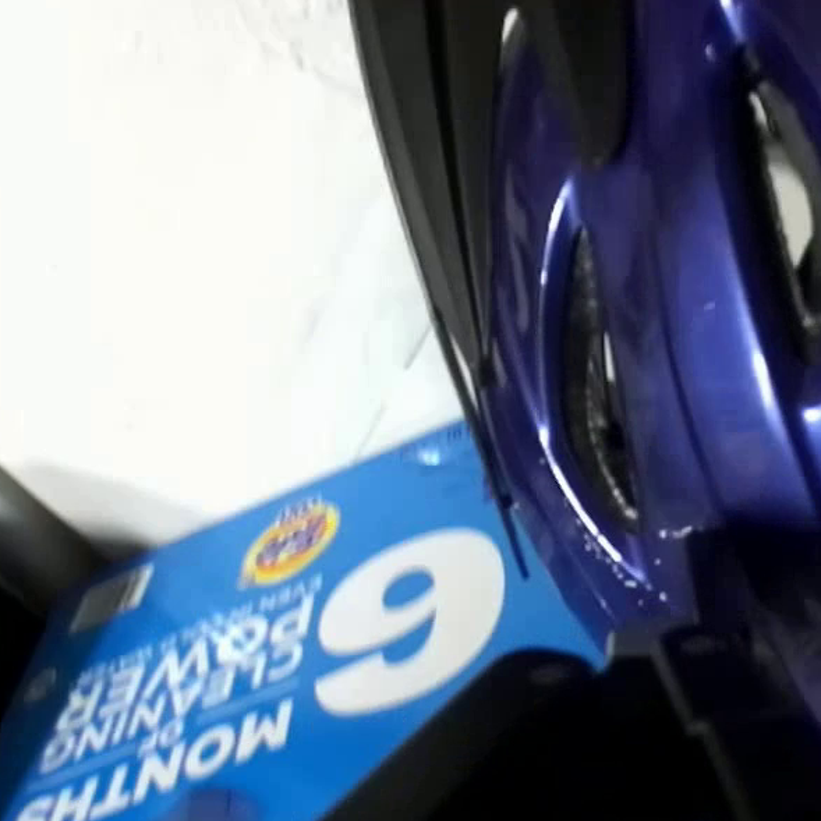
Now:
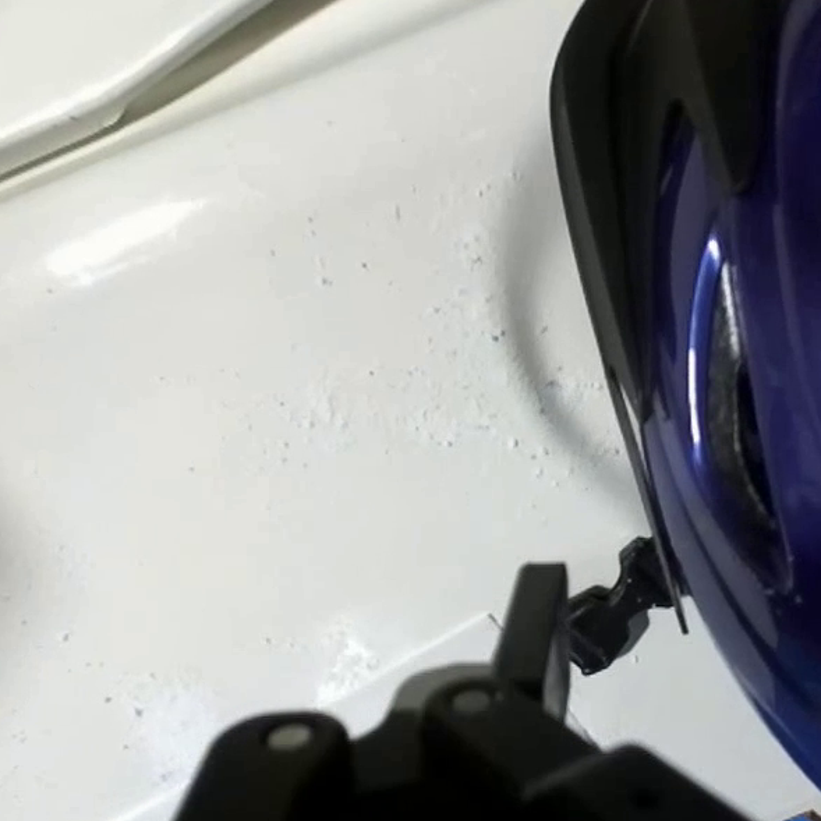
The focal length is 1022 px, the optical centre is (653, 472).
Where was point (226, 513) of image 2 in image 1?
[83, 103]
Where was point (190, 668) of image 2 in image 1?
[83, 230]
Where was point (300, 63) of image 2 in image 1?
out of view
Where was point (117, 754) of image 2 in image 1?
[46, 299]
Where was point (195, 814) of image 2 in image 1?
on the gripper
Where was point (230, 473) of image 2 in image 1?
[80, 70]
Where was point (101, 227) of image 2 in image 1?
out of view
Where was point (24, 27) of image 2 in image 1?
out of view
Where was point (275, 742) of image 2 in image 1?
on the gripper
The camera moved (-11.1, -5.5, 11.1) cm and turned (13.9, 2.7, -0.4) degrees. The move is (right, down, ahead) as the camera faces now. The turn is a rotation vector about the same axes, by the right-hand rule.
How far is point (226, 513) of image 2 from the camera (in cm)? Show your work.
Same point in image 1: (83, 103)
Lens distortion: small
With the camera's turn undone = (83, 103) rotated by (-13.9, -2.7, 0.4) degrees = (54, 355)
Disparity in x = 54 − 226 = -172 px
Pixels from centre = 54 − 653 = -599 px
Depth = (focal length × move right − pixels from centre × move ahead) ÷ disparity = (1022 × (-11.1) − (-599) × 11.1) ÷ (-172) = (-11344.2 − (-6648.9)) ÷ (-172) = -4695.3 ÷ (-172) = 27.3 cm
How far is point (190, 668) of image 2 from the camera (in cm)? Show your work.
Same point in image 1: (83, 230)
Lens distortion: small
With the camera's turn undone = (83, 230) rotated by (-13.9, -2.7, 0.4) degrees = (36, 475)
Disparity in y = 475 − 668 = -193 px
Pixels from centre = 475 − 472 = 3 px
Depth = (focal length × move down − pixels from centre × move ahead) ÷ disparity = (1022 × (-5.5) − 3 × 11.1) ÷ (-193) = (-5621 − 33.3) ÷ (-193) = -5654.3 ÷ (-193) = 29.3 cm
